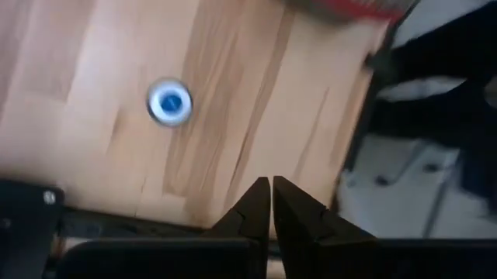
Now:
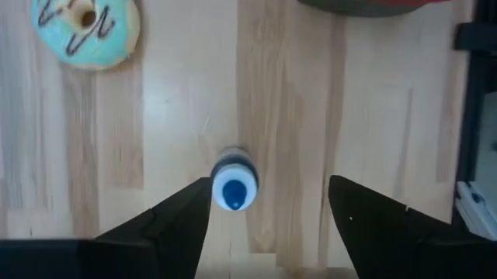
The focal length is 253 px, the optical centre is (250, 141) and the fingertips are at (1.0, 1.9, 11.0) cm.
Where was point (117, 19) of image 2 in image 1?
out of view
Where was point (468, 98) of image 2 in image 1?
[364, 107]
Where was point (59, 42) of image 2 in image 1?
out of view
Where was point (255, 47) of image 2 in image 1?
[216, 9]
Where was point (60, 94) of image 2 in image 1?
out of view
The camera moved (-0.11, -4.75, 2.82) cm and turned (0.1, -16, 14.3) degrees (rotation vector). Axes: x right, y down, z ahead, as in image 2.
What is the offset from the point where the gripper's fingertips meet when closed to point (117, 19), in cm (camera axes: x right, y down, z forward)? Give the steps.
Match in image 1: out of view, so can't triangulate
Depth ≈ 20.4 cm
Right of the camera ≈ -10.8 cm
Down from the camera ≈ -10.0 cm
From the fingertips = (right, down, depth) - fingertips = (-10.8, -10.0, 20.4) - (1.0, 1.9, 11.0) = (-11.8, -11.9, 9.4) cm
Would the fingertips close on that exact spot? no
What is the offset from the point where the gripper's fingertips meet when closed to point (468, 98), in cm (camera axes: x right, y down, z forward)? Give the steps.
Match in image 1: (364, 107)
Lens distortion: small
Corrected for the turn = (364, 107) rotated by (-0.1, 16, -14.3) degrees = (448, 59)
Parallax in y = 59 - 98 = -39 px
Pixels from centre = 59 - 141 = -82 px
Depth = (focal length · move down - pixels from centre · move ahead) / parallax = (253 · (-4.75) - (-82) · 2.82) / (-39) = (-1201.75 - (-231.24)) / (-39) = -970.51 / (-39) = 24.9 cm
Right of the camera ≈ 21.9 cm
Down from the camera ≈ -4.3 cm
From the fingertips = (right, down, depth) - fingertips = (21.9, -4.3, 24.9) - (1.0, 1.9, 11.0) = (20.9, -6.2, 13.9) cm
Would the fingertips close on that exact spot? no
